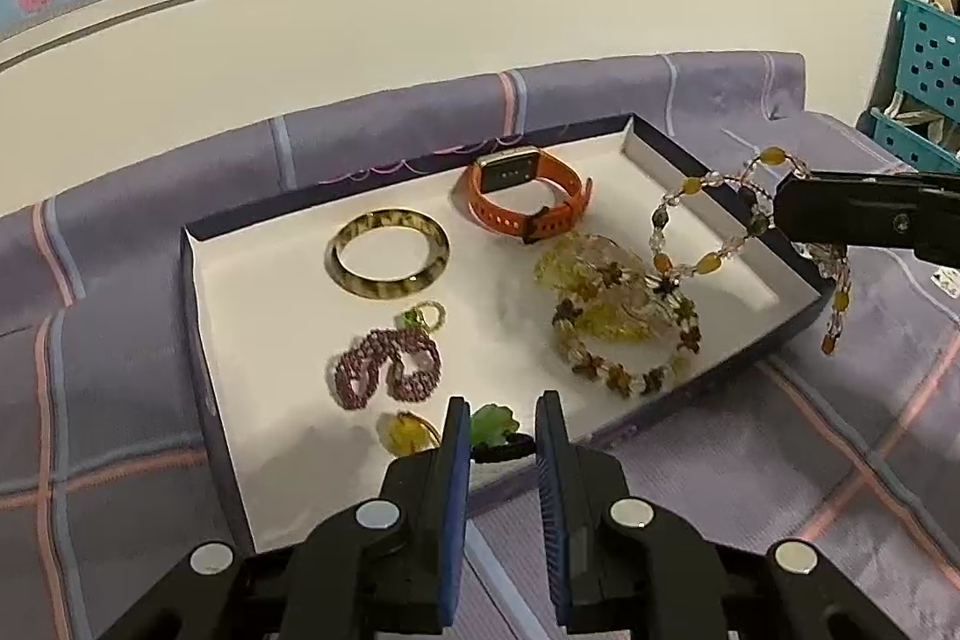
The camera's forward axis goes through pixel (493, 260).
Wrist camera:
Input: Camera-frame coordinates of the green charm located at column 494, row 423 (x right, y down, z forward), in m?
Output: (-0.001, 0.036, 0.130)
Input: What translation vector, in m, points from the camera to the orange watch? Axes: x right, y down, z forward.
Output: (0.013, -0.069, 0.324)
